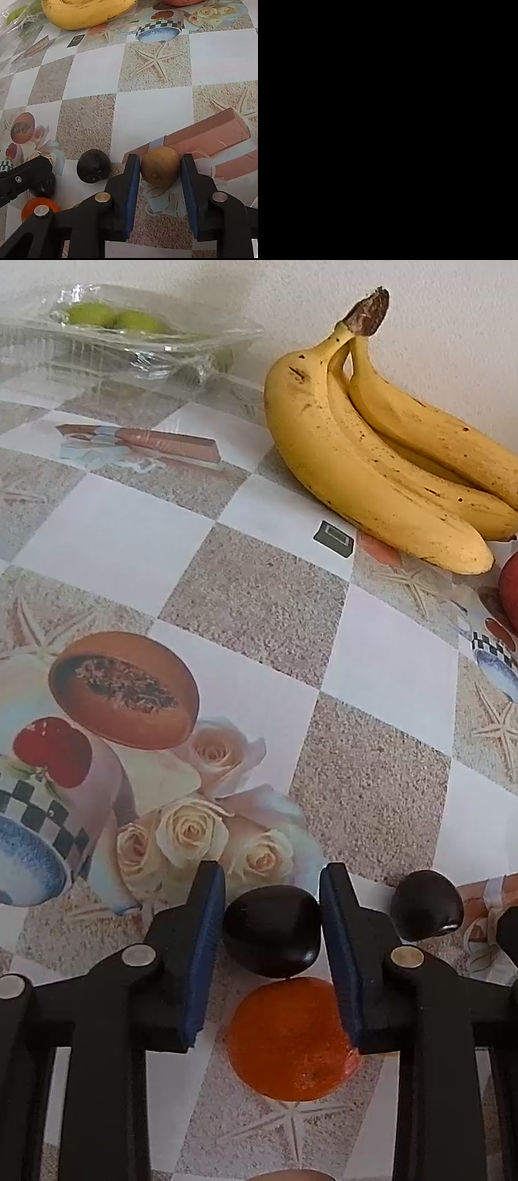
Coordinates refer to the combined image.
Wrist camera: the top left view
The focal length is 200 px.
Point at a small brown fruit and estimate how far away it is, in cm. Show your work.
Pixel: (160, 166)
Opposite edges: (146, 182), (174, 149)
Apparent size = sqrt((174 - 146)**2 + (182 - 149)**2) = 43 px
Physical size ~ 2.7 cm
Distance from the camera = focal length * physical size / apparent size = 200 * 2.7 / 43 = 12.6 cm
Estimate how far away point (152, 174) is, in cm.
11.8
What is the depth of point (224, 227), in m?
0.059
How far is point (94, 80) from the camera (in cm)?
19.1
